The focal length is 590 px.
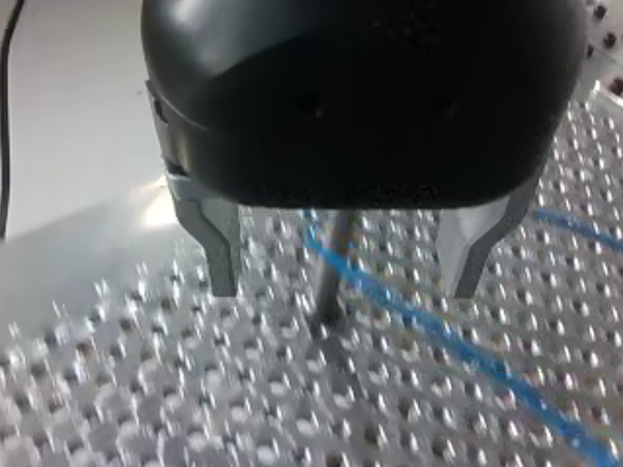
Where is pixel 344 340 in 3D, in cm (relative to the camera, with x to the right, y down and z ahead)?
(1.5, 4.9, 27.2)

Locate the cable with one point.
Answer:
[465,354]

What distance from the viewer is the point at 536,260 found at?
317mm

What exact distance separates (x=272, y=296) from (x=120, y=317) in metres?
0.070

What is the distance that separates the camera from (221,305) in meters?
0.276

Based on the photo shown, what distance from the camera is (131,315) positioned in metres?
0.267

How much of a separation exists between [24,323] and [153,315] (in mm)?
55

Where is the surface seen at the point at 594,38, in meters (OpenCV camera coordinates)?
(0.219, -0.151, 0.471)

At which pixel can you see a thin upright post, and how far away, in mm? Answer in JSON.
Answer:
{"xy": [329, 282], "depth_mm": 260}

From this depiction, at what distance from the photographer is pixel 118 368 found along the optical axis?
0.821ft

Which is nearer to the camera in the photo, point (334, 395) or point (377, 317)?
point (334, 395)

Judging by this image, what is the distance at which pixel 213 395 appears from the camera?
0.248 meters

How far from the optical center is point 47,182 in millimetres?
316

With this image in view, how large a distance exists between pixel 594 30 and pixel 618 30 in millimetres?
20

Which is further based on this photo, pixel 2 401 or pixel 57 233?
pixel 57 233

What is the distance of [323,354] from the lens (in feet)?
0.873

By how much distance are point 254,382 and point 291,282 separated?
55 mm

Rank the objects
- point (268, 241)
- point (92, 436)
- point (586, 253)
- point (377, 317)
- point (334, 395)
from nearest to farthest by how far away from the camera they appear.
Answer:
point (92, 436), point (334, 395), point (377, 317), point (268, 241), point (586, 253)

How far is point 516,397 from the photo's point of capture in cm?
26.4
